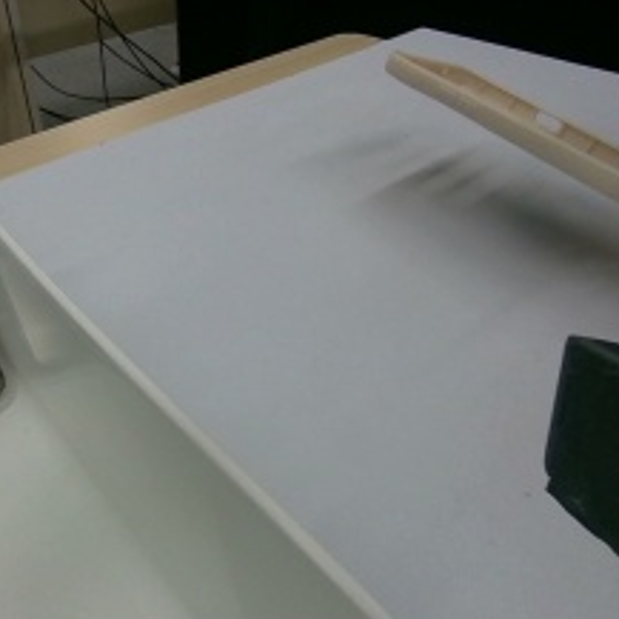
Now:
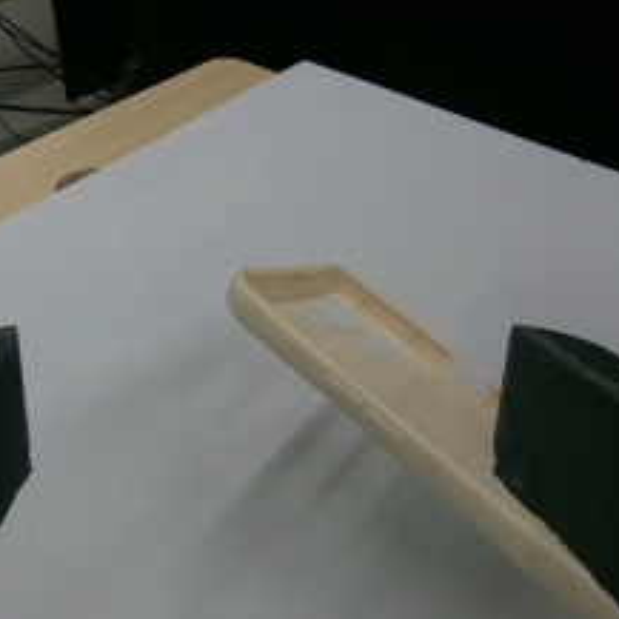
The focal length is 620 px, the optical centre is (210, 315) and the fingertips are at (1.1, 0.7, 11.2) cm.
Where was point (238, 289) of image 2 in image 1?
[396, 60]
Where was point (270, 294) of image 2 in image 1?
[423, 69]
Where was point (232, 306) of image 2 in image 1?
[392, 71]
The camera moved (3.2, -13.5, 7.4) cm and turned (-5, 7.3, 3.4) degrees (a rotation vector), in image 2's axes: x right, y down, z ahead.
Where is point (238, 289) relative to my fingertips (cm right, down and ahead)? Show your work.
In image 1: (396, 60)
Lens distortion: small
With the camera's turn undone = (396, 60) rotated by (5, -7.3, -3.4) degrees = (301, -6)
Parallax in y = -6 - 289 = -295 px
Pixels from centre = -6 - 315 = -321 px
Depth = (focal length * move down - pixels from centre * move ahead) / parallax = (620 * (-13.5) - (-321) * 7.4) / (-295) = (-8370 - (-2375.4)) / (-295) = -5994.6 / (-295) = 20.3 cm
Right of the camera = (x - centre x) * depth / focal length = (238 - 210) * 20.3 / 620 = 0.9 cm
Down from the camera = (y - centre y) * depth / focal length = (289 - 315) * 20.3 / 620 = -0.9 cm
Offset = (right, down, depth) - fingertips = (0.9, -0.9, 20.3) - (1.1, 0.7, 11.2) = (-0.2, -1.6, 9.1) cm
Between the fingers? no
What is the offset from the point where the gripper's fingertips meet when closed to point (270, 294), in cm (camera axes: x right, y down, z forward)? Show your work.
In image 1: (423, 69)
Lens distortion: small
With the camera's turn undone = (423, 69) rotated by (5, -7.3, -3.4) degrees = (328, 3)
Parallax in y = 3 - 294 = -291 px
Pixels from centre = 3 - 315 = -312 px
Depth = (focal length * move down - pixels from centre * move ahead) / parallax = (620 * (-13.5) - (-312) * 7.4) / (-291) = (-8370 - (-2308.8)) / (-291) = -6061.2 / (-291) = 20.8 cm
Right of the camera = (x - centre x) * depth / focal length = (270 - 210) * 20.8 / 620 = 2.0 cm
Down from the camera = (y - centre y) * depth / focal length = (294 - 315) * 20.8 / 620 = -0.7 cm
Offset = (right, down, depth) - fingertips = (2.0, -0.7, 20.8) - (1.1, 0.7, 11.2) = (0.9, -1.4, 9.6) cm
Between the fingers? no
